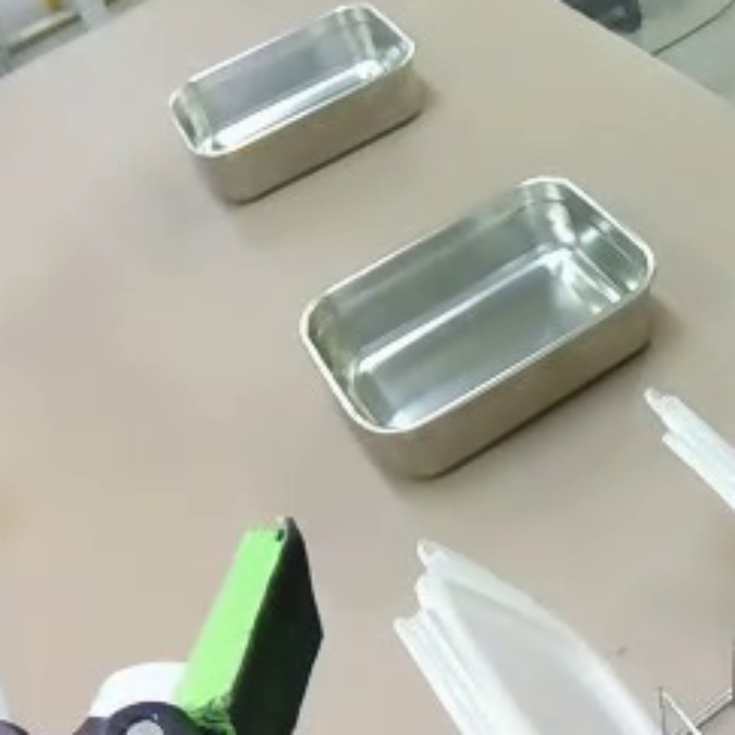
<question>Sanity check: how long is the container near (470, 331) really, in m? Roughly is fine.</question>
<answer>0.19 m</answer>
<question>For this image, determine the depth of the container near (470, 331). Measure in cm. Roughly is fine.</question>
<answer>66 cm</answer>
